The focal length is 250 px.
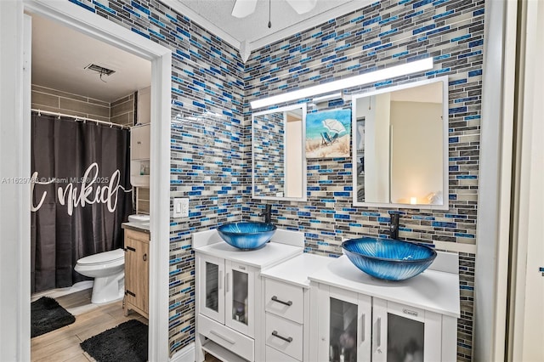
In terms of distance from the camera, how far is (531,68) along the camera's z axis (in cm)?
72

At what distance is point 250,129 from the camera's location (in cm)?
220

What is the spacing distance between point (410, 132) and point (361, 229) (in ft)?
2.14

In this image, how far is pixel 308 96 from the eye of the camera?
186 centimetres

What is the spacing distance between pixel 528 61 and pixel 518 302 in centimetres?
70

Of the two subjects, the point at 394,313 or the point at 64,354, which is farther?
the point at 64,354

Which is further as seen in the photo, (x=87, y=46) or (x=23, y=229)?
(x=87, y=46)

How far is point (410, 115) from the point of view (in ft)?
4.85

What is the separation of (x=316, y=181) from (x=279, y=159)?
37 cm

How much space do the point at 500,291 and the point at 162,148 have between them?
1710 millimetres

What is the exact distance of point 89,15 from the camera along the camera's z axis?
1.27 metres

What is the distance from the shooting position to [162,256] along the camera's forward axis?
1607mm

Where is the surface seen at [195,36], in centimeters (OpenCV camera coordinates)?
(-55, -104, 182)

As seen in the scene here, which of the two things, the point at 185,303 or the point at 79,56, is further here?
the point at 79,56

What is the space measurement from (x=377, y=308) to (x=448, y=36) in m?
1.45

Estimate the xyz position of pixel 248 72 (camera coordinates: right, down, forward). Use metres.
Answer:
(-0.20, -0.95, 2.21)

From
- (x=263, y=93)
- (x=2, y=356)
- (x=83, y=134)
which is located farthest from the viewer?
(x=83, y=134)

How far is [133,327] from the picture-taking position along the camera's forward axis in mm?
2219

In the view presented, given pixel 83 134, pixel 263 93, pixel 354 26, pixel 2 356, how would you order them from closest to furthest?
pixel 2 356
pixel 354 26
pixel 263 93
pixel 83 134

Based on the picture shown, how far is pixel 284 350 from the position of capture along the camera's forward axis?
1.36 metres

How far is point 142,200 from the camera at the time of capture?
315cm

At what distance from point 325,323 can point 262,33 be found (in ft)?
6.73

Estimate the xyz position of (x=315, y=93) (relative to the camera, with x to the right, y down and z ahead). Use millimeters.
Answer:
(315, -628, 1817)
